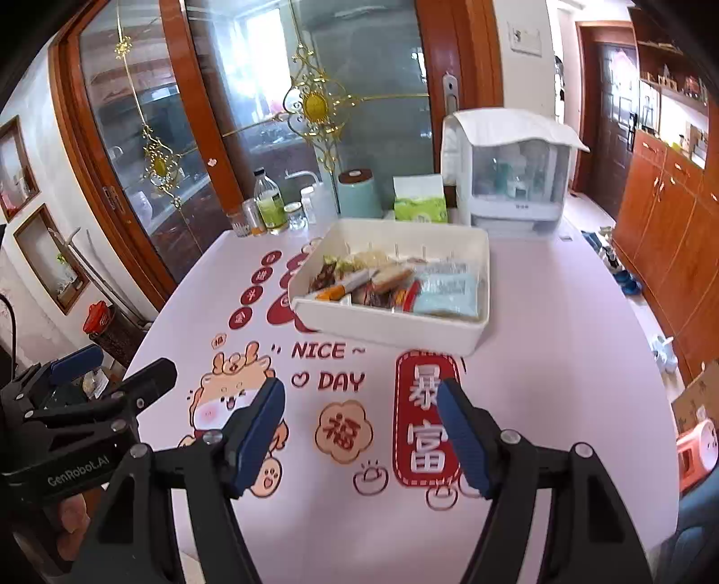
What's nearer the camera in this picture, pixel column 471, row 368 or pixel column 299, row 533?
pixel column 299, row 533
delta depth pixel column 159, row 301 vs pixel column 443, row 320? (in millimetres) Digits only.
845
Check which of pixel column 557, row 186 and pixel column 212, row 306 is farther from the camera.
pixel column 212, row 306
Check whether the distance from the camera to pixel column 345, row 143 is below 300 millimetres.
no
